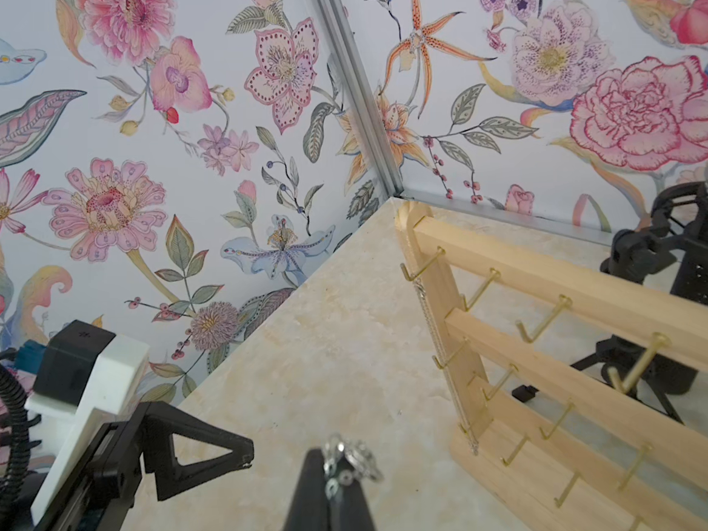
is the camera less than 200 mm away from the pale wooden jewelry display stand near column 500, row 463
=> no
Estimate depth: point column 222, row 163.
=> The camera is 25.1 in from point column 222, row 163.
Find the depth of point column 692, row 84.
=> Around 16.6 in.
